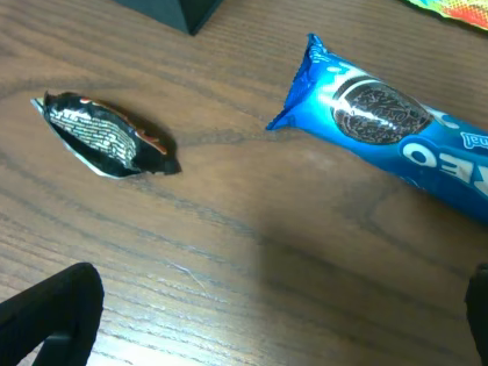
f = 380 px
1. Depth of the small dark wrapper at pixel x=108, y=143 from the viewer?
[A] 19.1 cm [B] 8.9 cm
A
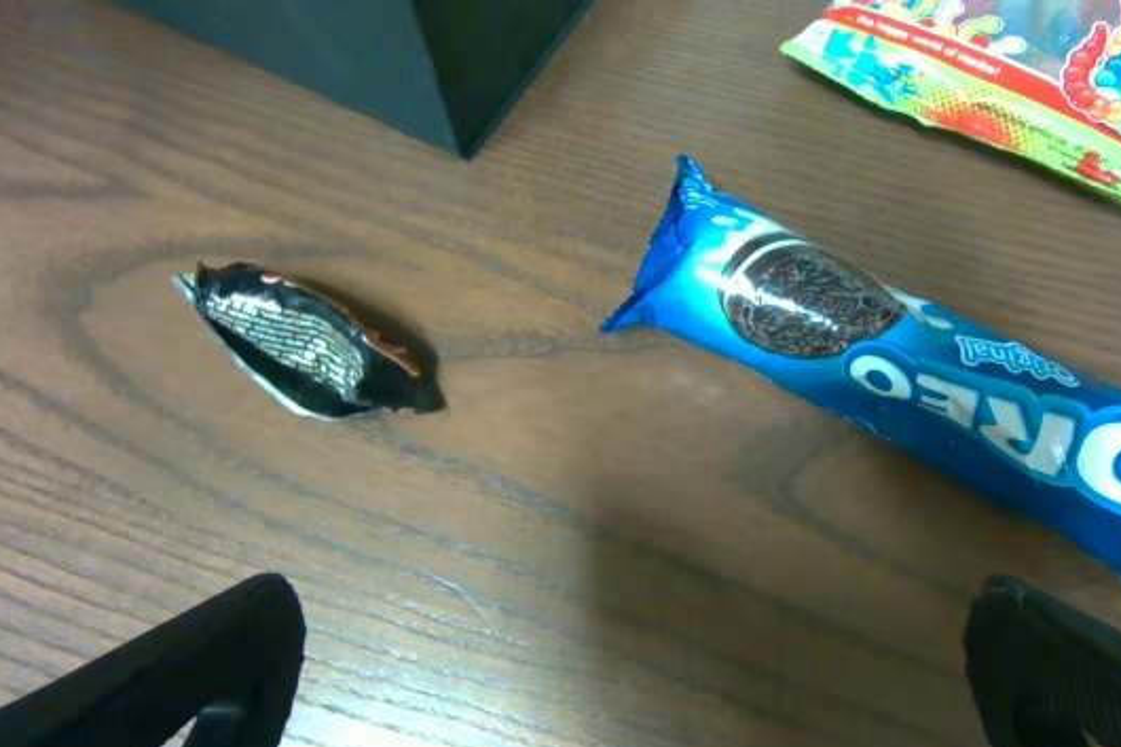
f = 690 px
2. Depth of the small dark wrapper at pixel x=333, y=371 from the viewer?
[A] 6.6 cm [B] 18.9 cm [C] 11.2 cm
B
